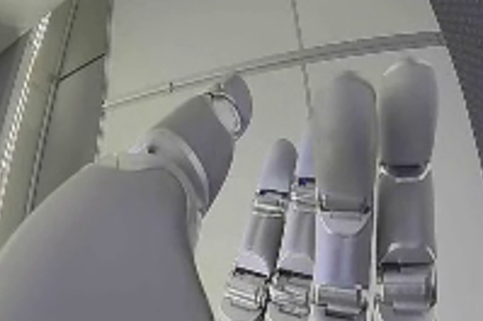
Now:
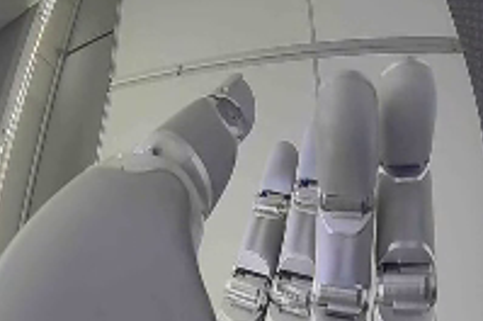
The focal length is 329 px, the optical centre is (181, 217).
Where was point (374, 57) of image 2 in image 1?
[365, 58]
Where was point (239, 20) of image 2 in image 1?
[227, 34]
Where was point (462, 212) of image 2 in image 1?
[456, 201]
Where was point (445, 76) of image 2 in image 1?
[431, 69]
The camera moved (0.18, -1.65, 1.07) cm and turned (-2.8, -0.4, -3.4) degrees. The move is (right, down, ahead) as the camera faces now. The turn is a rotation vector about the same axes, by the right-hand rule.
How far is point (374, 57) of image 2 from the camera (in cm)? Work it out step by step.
Match in image 1: (365, 58)
Lens distortion: too large to triangulate
Depth by eye ≈ 93.4 cm
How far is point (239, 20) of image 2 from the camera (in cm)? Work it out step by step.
Match in image 1: (227, 34)
Lens distortion: too large to triangulate
Depth by eye ≈ 116.8 cm
